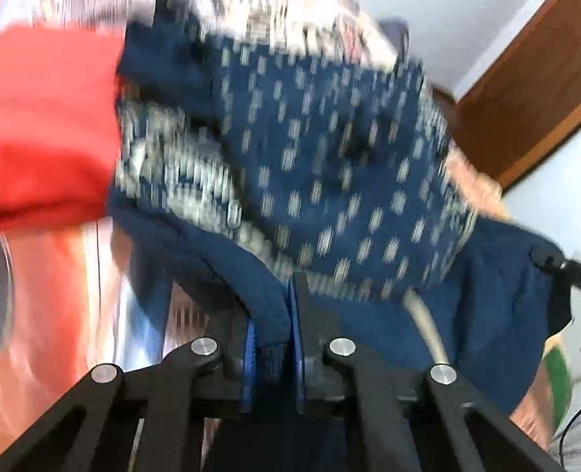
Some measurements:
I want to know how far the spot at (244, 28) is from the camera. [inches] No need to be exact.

18 in

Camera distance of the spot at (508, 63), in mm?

1576 mm

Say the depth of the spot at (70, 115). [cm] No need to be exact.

22 cm

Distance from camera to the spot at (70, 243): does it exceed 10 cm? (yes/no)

Yes

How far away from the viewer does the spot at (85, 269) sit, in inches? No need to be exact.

9 in

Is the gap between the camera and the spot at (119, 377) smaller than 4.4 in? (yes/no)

Yes

